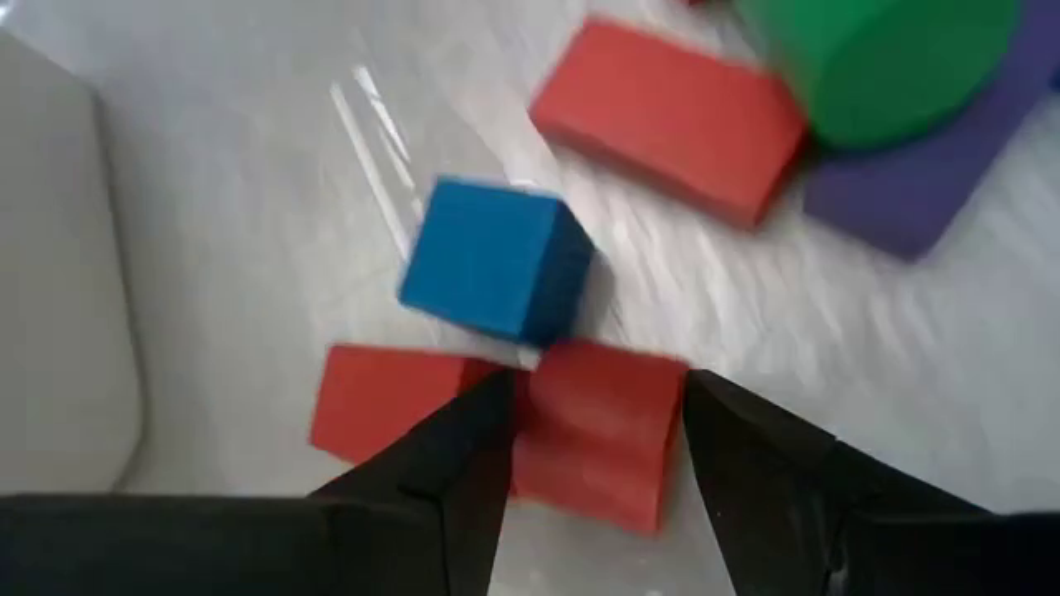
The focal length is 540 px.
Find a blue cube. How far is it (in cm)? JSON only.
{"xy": [502, 255], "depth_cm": 11.0}
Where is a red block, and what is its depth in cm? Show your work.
Position in the image: (674, 115)
Edge pixels: (642, 178), (699, 53)
Span in pixels = √((699 − 642)² + (178 − 53)²) = 137 px
True span ≈ 3.0 cm
Depth = focal length × true span / span in pixels = 540 × 3.0 / 137 = 11.8 cm
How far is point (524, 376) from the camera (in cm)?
11.7
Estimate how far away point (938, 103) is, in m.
0.093
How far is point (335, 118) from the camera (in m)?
0.175
